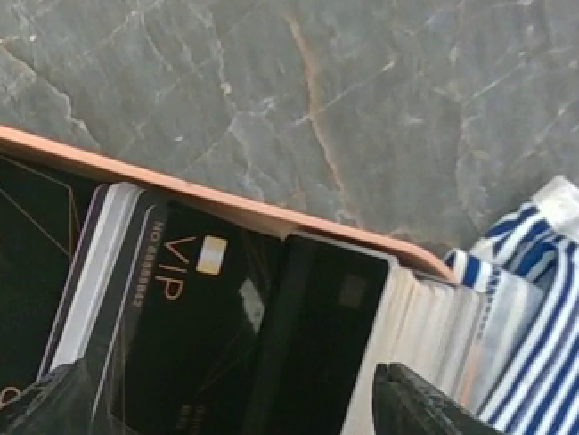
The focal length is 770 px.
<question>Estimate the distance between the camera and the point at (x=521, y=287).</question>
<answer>26.2 cm.</answer>
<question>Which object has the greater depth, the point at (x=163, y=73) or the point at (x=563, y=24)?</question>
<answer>The point at (x=563, y=24).</answer>
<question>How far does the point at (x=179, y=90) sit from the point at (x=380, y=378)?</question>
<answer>13.1 cm.</answer>
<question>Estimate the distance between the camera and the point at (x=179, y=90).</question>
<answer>23.8 cm.</answer>
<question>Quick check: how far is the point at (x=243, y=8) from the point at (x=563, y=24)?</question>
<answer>12.9 cm.</answer>
